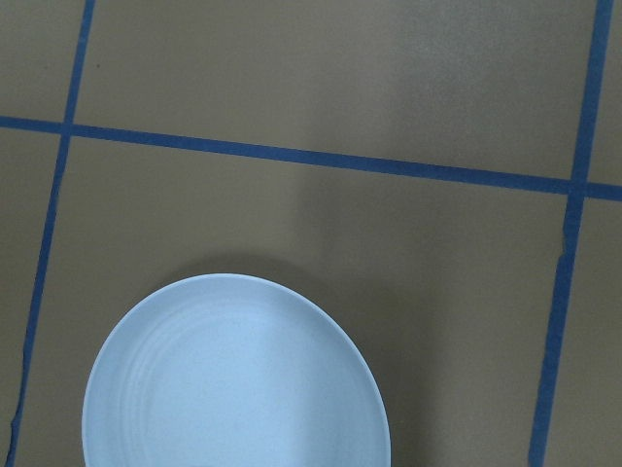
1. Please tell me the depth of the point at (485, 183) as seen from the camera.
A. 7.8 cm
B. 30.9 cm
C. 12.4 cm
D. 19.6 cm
B.
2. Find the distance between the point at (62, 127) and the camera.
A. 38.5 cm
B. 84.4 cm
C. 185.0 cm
A.
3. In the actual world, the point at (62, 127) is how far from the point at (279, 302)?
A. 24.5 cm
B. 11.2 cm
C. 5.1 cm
A.
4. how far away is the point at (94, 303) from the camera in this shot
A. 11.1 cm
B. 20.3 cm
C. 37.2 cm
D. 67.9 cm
C.
